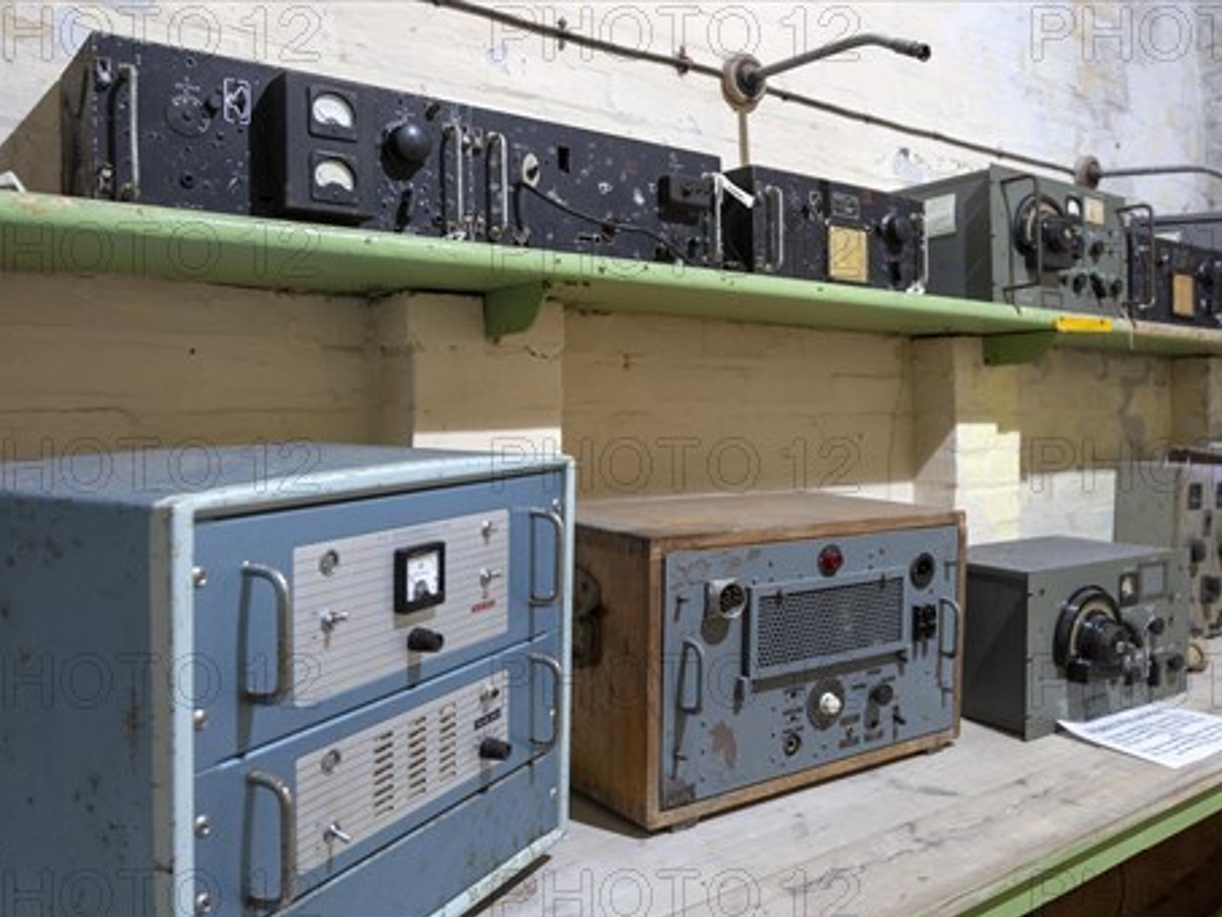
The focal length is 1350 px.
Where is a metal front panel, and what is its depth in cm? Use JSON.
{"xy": [365, 602], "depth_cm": 138.5}
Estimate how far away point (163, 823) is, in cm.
120.0
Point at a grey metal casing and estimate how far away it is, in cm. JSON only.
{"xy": [805, 656], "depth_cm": 193.9}
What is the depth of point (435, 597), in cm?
146.5
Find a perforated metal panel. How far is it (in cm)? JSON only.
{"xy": [392, 770], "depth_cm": 142.8}
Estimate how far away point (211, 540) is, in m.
1.229
